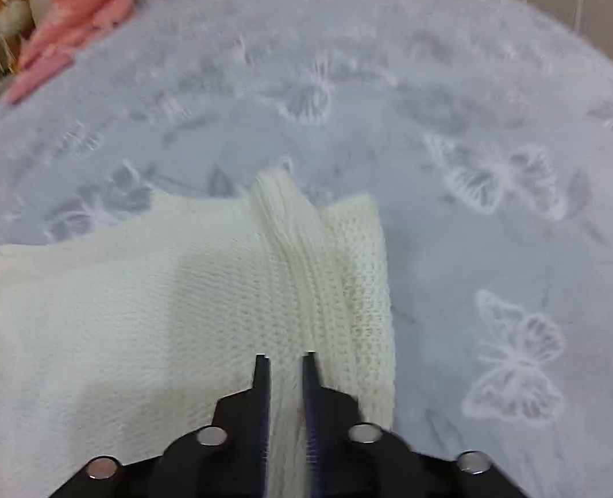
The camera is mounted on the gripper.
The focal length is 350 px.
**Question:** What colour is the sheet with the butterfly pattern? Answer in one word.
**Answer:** Grey

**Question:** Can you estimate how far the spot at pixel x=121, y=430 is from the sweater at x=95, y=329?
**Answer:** about 68 mm

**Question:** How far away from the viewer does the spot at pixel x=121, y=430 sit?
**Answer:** about 144 mm

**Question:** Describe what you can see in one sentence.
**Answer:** A cream knitted garment lies folded on grey fabric printed with white butterflies, with black gripper fingers in front of it and something pink in the far corner.

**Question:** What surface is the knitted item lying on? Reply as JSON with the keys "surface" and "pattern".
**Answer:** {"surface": "fabric sheet", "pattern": "butterflies"}

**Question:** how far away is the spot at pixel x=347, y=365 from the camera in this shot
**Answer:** about 142 mm

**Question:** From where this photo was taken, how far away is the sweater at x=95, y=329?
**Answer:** about 183 mm

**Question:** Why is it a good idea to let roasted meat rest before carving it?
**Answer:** Resting helps the meat hold on to its juices when it's cut.

